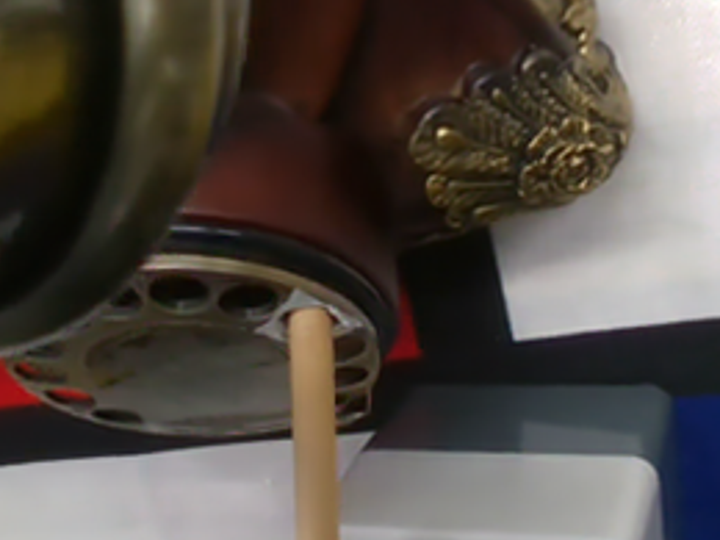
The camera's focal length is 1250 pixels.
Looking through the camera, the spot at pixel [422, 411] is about 33.1 centimeters away.
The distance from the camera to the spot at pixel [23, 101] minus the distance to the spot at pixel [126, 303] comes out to -17.7 centimeters.
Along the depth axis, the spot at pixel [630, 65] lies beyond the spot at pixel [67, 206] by 22.3 centimeters.
